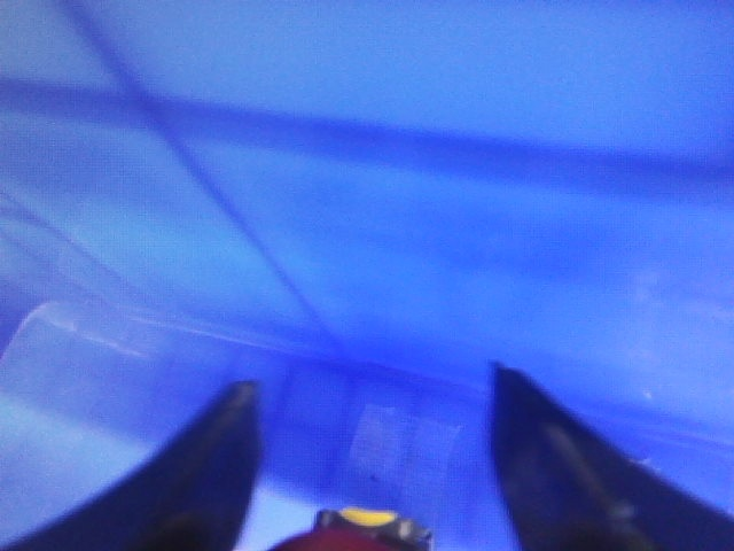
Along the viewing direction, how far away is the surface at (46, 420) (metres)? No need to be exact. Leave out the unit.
0.20
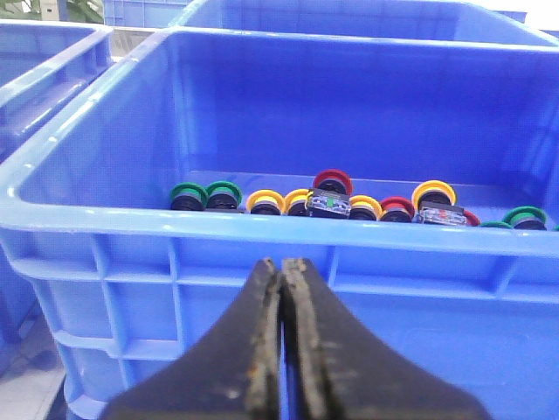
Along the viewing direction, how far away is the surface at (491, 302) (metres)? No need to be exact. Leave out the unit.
0.19
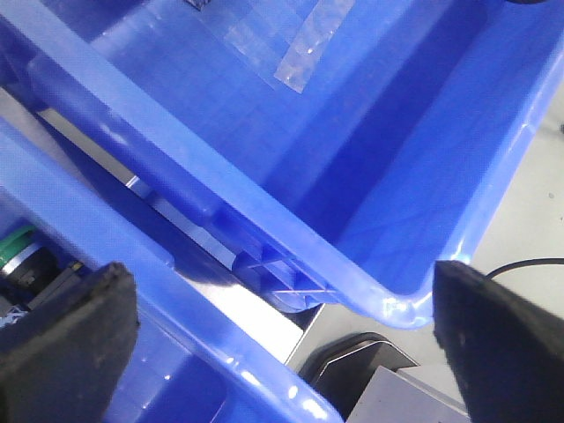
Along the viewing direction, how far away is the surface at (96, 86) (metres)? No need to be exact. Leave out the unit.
0.18
